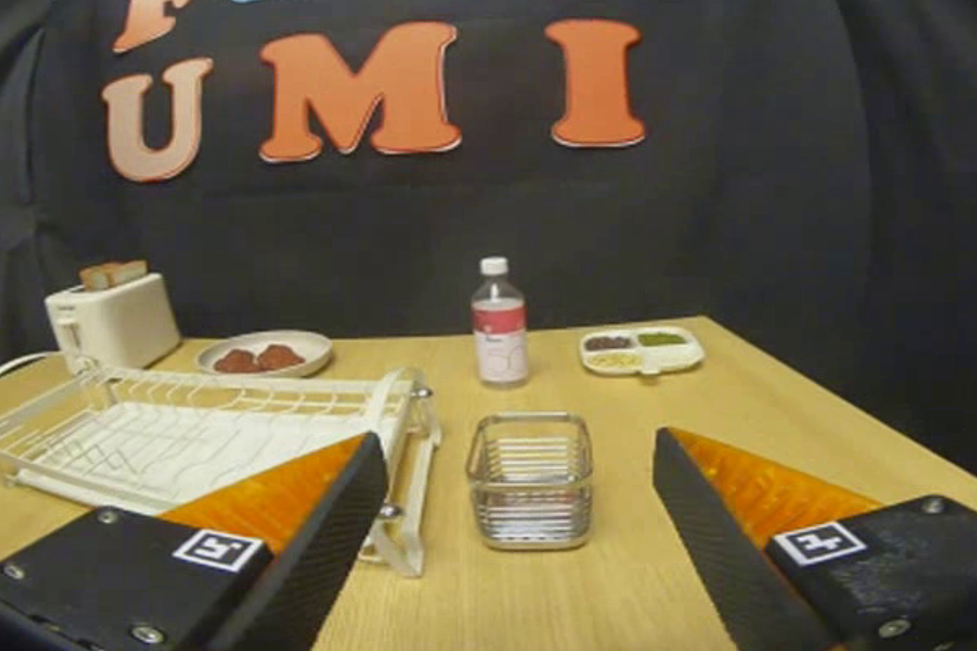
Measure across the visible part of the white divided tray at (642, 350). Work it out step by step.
Actual size ≈ 16.1 cm
Edges: (580, 352), (704, 352)
Size in the image = 704 - 580 = 124 px
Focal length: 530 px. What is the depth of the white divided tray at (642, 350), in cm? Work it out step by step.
Depth = focal length · actual size / size in the image = 530 · 16.1 / 124 = 68.8 cm
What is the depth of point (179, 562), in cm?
6.4
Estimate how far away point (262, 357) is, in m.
0.682
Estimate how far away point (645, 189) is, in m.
0.843
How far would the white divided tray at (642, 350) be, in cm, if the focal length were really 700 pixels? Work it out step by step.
Depth = focal length · actual size / size in the image = 700 · 16.1 / 124 = 90.9 cm
